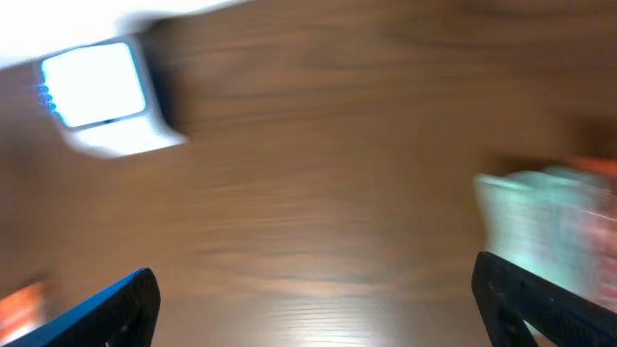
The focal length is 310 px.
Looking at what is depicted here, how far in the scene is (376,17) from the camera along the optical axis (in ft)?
1.092

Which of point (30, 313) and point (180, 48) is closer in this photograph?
point (180, 48)

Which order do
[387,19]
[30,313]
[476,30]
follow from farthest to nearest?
[30,313]
[387,19]
[476,30]

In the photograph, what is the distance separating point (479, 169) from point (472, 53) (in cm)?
11.4

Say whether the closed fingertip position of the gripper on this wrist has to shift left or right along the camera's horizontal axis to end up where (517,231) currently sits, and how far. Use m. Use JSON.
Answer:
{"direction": "right", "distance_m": 0.176}

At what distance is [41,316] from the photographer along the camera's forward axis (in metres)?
0.438

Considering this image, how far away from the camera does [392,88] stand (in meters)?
0.324

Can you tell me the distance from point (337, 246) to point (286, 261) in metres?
0.060

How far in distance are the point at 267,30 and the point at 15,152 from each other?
1.396 feet

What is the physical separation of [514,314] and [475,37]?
0.310 m

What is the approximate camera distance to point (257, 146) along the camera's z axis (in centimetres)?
36.1

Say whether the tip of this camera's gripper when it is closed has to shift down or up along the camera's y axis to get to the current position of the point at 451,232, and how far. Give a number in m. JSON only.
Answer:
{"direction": "down", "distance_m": 0.024}

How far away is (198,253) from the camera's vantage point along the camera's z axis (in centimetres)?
37.5

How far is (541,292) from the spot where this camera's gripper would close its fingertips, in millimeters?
59

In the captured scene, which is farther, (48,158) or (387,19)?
(48,158)

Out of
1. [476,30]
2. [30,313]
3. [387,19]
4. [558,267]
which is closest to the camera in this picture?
[558,267]

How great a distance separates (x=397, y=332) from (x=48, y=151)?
519 millimetres

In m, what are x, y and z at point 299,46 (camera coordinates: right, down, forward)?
(-0.007, -0.142, 0.353)

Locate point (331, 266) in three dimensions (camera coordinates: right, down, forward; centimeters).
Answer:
(2.7, 10.0, 33.2)

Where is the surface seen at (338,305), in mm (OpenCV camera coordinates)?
(35, 139, 327)

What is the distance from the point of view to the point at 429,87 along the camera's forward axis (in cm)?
31.5

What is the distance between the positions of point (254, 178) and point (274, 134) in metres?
0.056

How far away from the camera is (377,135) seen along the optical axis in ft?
1.070

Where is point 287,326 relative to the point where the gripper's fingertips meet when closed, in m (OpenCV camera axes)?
(-0.019, 0.134, 0.246)

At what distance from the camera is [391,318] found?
1.024 ft

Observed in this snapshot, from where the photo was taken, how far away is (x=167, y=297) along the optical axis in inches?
15.11

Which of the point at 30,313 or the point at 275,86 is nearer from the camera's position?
the point at 275,86
